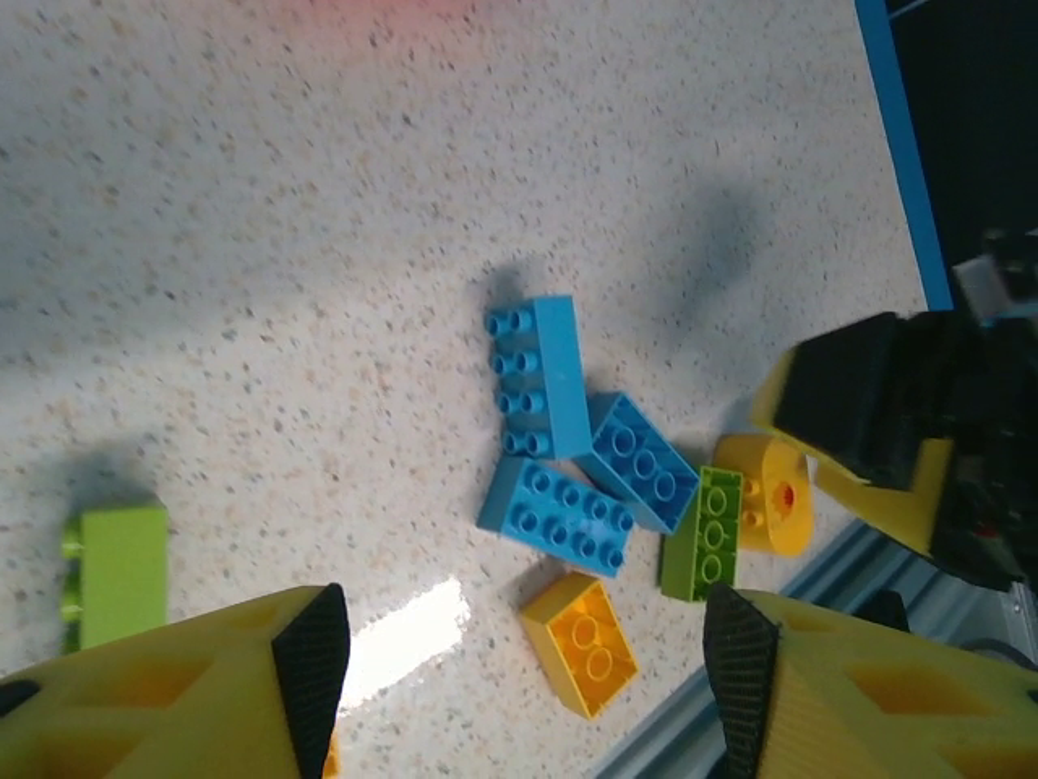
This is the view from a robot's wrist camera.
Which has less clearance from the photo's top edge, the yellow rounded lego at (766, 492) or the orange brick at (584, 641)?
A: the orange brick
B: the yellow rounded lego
B

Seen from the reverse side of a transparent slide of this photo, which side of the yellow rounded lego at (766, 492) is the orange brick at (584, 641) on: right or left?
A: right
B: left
A

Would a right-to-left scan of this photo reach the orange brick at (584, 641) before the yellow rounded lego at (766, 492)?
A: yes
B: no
B

